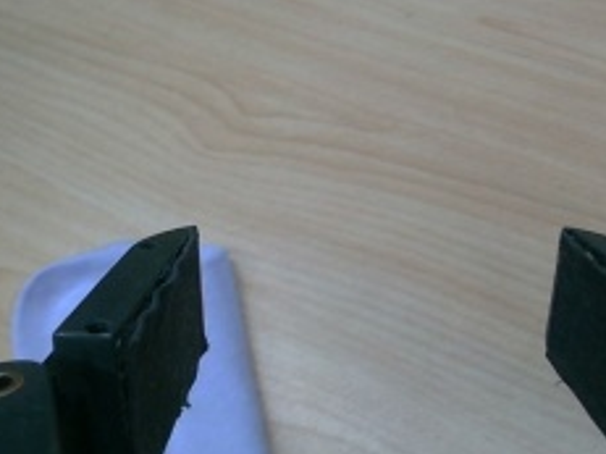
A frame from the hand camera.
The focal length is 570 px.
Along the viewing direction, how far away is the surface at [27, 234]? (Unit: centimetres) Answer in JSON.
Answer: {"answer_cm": 23.9}
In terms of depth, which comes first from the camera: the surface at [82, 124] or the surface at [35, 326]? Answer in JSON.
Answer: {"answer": "surface at [35, 326]"}
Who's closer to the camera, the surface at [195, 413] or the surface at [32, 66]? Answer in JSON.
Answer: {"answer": "surface at [195, 413]"}
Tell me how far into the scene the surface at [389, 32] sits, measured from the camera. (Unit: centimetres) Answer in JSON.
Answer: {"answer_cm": 28.4}
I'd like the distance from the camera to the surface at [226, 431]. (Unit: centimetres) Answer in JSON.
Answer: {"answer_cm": 17.5}
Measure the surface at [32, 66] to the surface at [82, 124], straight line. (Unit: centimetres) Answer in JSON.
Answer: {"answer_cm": 6.3}
